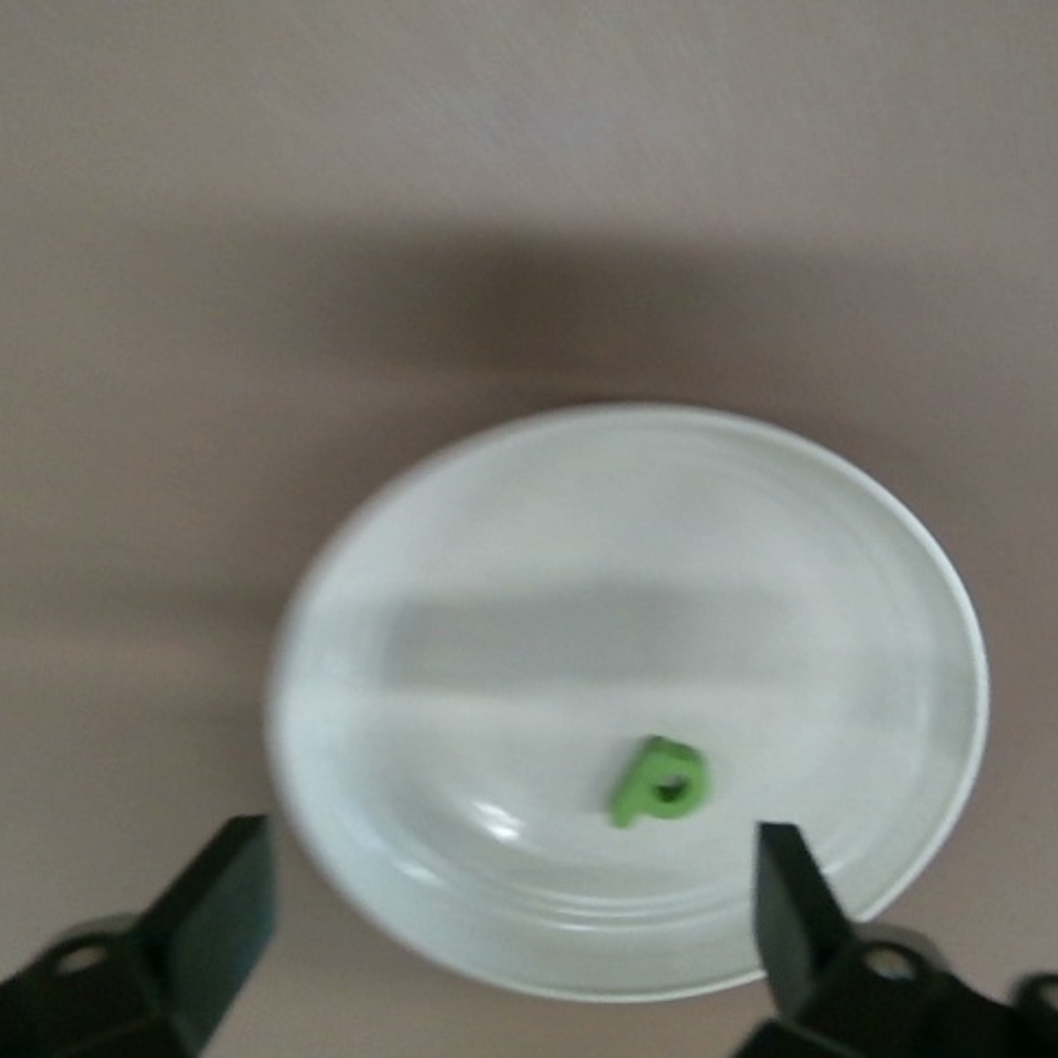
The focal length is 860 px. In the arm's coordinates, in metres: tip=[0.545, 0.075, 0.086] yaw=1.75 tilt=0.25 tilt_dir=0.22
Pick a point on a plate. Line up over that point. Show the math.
Plate: pixel (589, 583)
Spot straight below the gripper: (534, 627)
Offset right in the picture ≈ 0.016 m
Offset up in the picture ≈ 0.014 m
Picture right, in the arm's axes = (cos(yaw), sin(yaw)) = (cos(1.75), sin(1.75)) = (-0.178, 0.984)
Picture up, in the arm's axes = (-sin(yaw), cos(yaw)) = (-0.984, -0.178)
Move = offset right × picture right + offset up × picture up = 0.016 × (-0.178, 0.984) + 0.014 × (-0.984, -0.178) = (-0.017, 0.013) m
New position = tip + move = (0.545, 0.075) + (-0.017, 0.013) = (0.528, 0.088) m
Length of the move = √((-0.017)² + 0.013²) = 0.021 m
Lined up already (within 0.02 m)? 0.021 ≥ 0.02, so no
